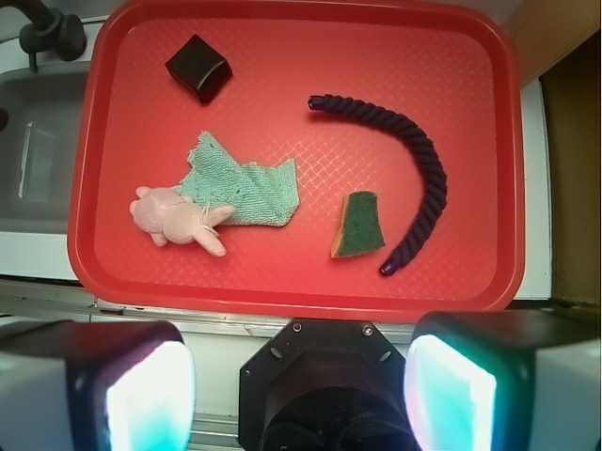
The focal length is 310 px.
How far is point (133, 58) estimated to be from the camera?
0.314 m

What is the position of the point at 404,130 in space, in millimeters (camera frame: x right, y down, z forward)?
(112, -94, 289)

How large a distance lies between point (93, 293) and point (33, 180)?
0.152 meters

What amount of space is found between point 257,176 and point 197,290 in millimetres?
120

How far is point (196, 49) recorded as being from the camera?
0.295 meters

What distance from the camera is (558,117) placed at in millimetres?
289

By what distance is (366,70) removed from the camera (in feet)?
1.000

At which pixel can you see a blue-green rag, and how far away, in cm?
(247, 191), 27.2 cm

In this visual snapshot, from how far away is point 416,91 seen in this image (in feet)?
0.990

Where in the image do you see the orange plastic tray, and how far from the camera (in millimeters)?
(508,169), 284 millimeters

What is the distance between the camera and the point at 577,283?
266 mm

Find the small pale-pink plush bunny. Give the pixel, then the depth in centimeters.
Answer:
(175,218), 25.6 centimeters

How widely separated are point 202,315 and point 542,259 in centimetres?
34.0

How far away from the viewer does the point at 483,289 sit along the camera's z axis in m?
0.286

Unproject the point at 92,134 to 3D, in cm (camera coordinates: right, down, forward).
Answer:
(-19.4, -9.6, 30.0)

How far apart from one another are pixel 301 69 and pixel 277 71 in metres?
0.024

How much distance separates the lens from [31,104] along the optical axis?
325 mm
